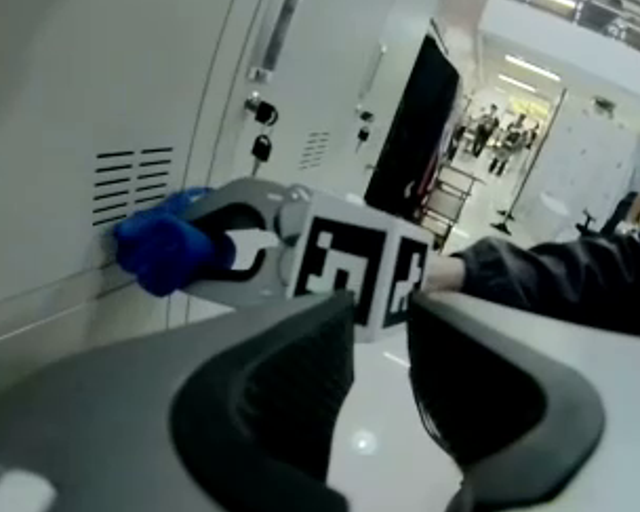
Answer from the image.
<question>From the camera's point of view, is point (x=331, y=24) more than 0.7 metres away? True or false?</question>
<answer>False</answer>
